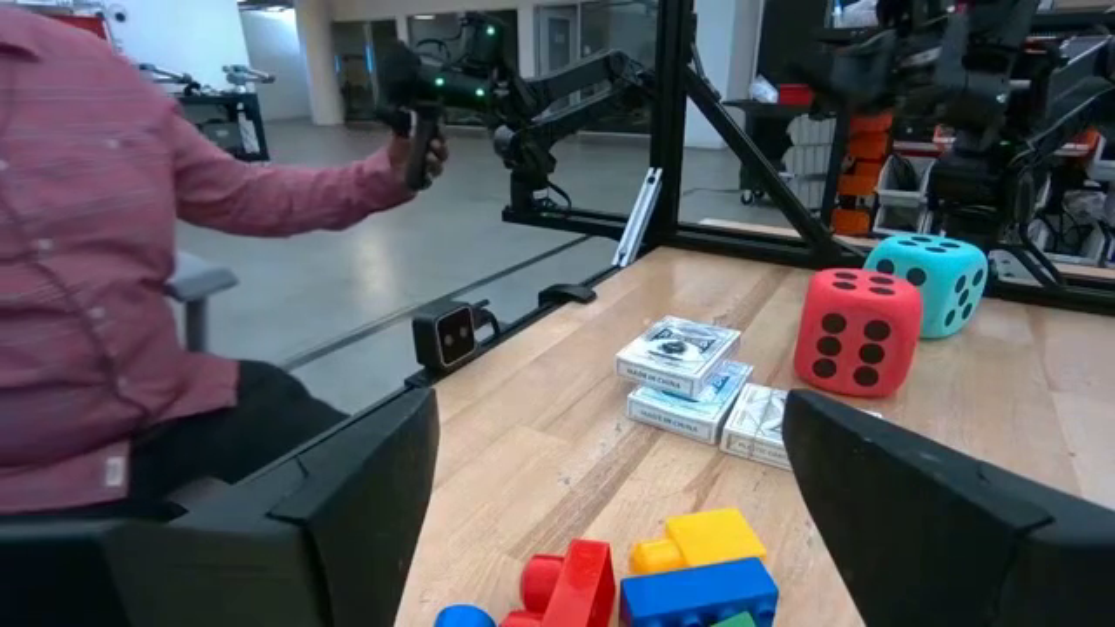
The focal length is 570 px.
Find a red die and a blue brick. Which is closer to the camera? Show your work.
Red die: pixel (861, 316), depth ≈ 40.2 cm
Blue brick: pixel (687, 598), depth ≈ 22.3 cm
Depths: 22.3 < 40.2
Closer to the camera: blue brick
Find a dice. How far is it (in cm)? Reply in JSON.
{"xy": [938, 262], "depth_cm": 47.7}
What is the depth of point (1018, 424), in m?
0.396
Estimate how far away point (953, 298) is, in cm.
49.0
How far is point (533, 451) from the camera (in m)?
0.369
